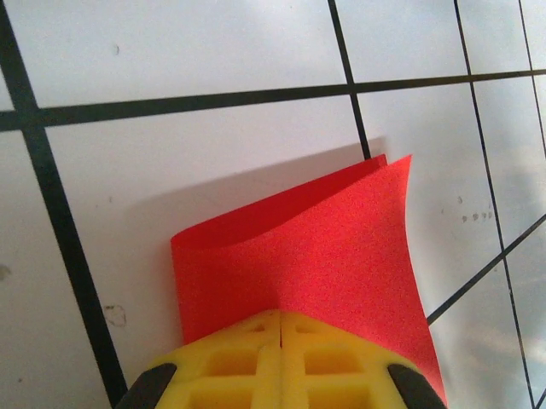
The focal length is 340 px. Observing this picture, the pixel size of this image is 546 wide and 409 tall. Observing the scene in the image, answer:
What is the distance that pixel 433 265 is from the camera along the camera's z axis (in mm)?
147

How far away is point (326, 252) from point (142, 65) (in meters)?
0.072

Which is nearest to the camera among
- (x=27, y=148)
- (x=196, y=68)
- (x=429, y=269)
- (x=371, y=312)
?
(x=27, y=148)

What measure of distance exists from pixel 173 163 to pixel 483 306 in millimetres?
172

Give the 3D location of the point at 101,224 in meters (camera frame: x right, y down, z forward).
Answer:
(-0.037, 0.004, 0.073)

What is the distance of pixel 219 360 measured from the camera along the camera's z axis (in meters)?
0.072

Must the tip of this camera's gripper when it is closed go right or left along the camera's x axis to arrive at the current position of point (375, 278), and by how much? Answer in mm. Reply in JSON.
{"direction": "right", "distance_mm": 35}

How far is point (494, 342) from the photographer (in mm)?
176

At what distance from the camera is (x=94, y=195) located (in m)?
0.072

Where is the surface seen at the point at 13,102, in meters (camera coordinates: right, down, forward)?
(-0.050, -0.020, 0.065)

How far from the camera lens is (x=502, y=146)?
200 mm

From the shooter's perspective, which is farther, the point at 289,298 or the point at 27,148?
the point at 289,298

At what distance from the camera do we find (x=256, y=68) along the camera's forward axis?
99 mm

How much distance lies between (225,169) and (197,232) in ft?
0.062

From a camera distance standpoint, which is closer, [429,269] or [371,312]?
[371,312]

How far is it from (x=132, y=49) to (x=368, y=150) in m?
0.086

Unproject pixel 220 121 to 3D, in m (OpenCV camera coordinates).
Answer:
(-0.014, -0.023, 0.091)

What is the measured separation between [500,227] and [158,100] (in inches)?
7.67

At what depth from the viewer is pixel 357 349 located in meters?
0.070

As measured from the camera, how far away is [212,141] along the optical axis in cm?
8.9

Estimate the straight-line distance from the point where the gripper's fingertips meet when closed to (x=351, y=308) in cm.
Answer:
3.0

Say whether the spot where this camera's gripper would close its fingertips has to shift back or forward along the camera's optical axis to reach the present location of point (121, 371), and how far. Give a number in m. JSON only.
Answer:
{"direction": "back", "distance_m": 0.021}

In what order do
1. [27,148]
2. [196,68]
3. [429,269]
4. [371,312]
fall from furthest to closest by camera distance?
[429,269] > [371,312] > [196,68] > [27,148]

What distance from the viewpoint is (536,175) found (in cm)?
22.9

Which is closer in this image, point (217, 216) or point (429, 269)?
point (217, 216)

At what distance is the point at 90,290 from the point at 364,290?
0.275 ft

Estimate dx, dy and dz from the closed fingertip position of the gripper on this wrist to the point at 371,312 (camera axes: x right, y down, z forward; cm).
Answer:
(3.3, 0.3, 2.4)
